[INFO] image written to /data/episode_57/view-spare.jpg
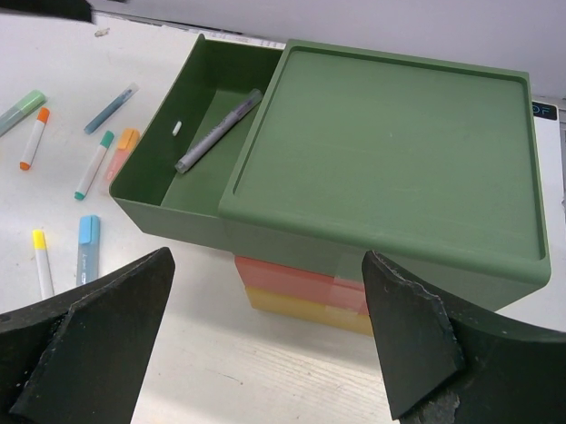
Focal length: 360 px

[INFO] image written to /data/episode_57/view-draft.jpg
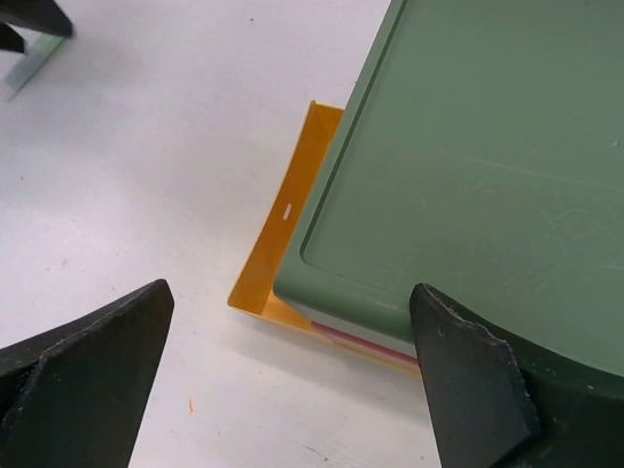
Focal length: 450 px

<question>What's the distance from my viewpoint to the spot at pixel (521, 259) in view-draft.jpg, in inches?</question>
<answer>6.2</answer>
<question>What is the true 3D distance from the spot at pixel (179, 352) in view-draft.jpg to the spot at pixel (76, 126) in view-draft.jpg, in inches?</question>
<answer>11.5</answer>
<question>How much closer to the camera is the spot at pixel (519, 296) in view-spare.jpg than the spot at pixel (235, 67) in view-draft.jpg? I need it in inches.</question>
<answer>10.8</answer>
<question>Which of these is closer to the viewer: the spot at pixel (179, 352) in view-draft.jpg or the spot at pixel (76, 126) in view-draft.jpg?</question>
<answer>spot at pixel (179, 352) in view-draft.jpg</answer>
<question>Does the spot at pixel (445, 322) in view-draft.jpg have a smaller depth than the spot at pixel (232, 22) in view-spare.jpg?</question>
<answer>yes</answer>
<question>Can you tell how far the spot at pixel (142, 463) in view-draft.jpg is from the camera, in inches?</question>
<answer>14.4</answer>
